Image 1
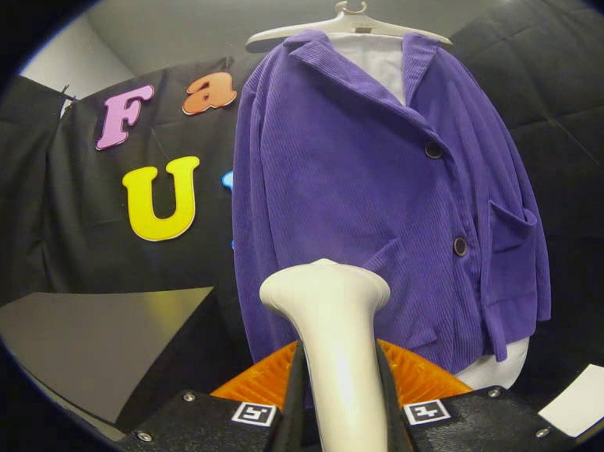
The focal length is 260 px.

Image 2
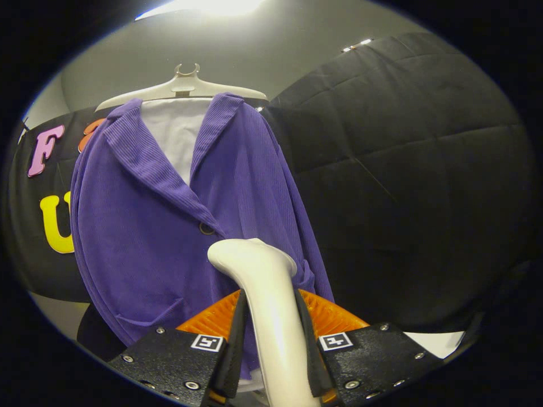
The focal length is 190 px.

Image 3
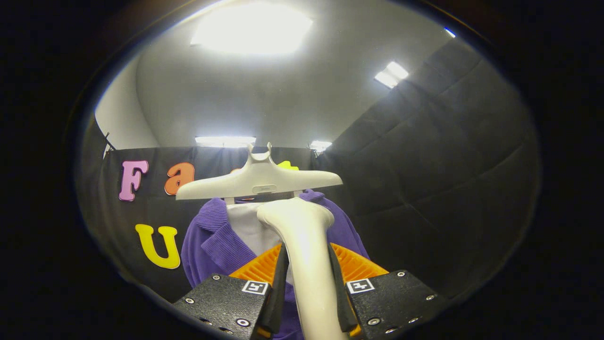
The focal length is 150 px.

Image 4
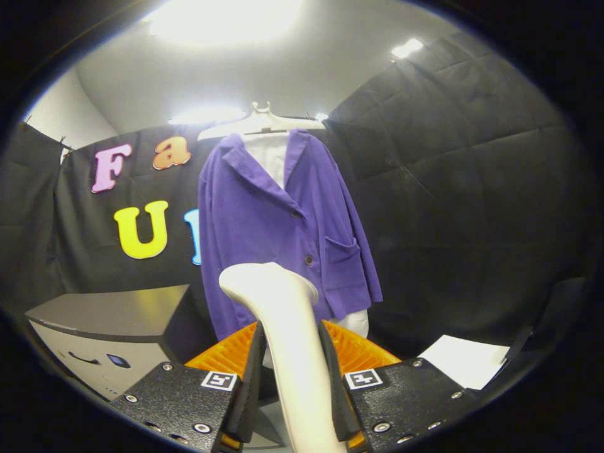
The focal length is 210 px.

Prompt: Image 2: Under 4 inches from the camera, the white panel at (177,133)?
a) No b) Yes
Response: a

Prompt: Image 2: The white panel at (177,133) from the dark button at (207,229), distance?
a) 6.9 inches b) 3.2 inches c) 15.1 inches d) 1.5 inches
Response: a

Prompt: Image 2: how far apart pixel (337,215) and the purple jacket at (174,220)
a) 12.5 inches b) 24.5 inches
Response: b

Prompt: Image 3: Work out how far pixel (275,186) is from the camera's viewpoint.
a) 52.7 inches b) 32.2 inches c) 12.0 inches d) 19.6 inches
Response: c

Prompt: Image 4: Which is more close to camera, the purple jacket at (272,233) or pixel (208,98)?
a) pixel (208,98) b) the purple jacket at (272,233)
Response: b

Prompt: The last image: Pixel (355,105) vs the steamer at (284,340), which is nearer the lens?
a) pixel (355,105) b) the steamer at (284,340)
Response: b

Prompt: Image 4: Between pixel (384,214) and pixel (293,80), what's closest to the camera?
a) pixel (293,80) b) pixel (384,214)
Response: b

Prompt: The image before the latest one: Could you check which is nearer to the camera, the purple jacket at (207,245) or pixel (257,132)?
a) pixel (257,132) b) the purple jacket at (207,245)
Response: b

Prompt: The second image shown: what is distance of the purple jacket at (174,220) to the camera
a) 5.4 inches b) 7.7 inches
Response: b

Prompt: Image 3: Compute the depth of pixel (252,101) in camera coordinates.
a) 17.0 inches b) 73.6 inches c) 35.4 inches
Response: b

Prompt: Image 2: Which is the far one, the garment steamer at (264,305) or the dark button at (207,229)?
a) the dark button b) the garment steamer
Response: a

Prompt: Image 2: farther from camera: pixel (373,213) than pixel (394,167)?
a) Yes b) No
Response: a

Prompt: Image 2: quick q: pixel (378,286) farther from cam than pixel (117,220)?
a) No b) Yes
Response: b

